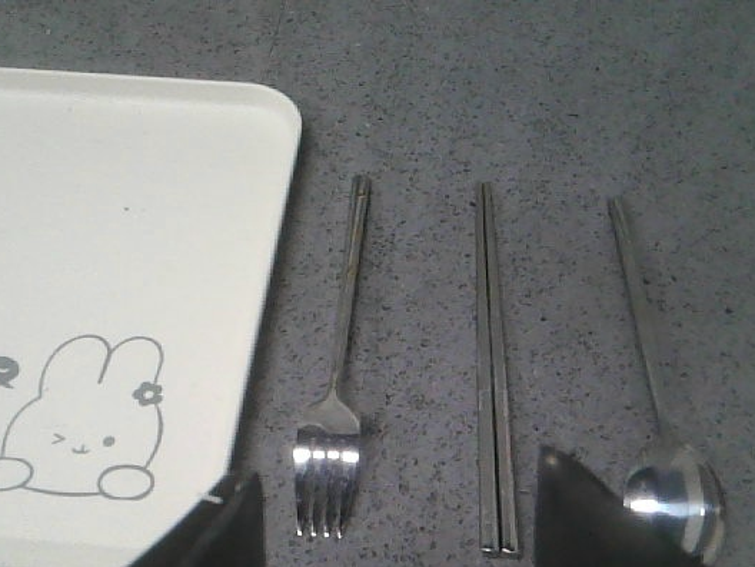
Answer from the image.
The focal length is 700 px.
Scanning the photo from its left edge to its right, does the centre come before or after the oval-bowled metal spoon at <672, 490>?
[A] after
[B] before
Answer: B
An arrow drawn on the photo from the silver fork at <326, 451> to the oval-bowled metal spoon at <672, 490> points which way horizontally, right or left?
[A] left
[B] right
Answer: B
